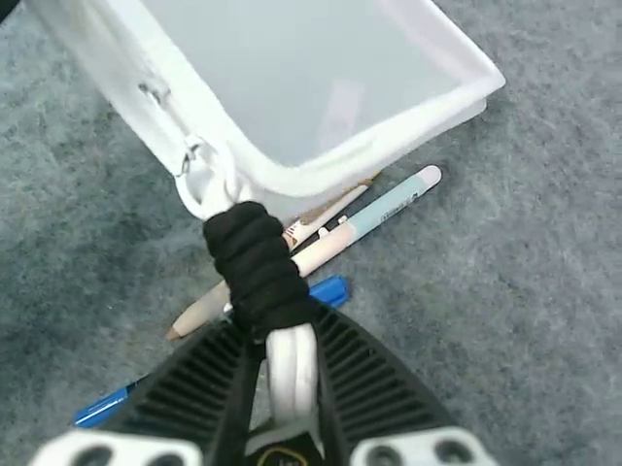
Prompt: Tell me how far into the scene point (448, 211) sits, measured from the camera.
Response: Roughly 27.5cm

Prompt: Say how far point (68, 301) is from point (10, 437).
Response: Roughly 6.7cm

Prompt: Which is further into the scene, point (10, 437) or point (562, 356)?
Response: Point (562, 356)

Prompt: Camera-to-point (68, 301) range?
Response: Roughly 22.6cm

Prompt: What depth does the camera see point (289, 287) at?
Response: Roughly 11.2cm

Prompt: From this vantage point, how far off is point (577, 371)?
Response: Roughly 24.9cm

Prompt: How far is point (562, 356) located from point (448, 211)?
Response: Roughly 10.5cm

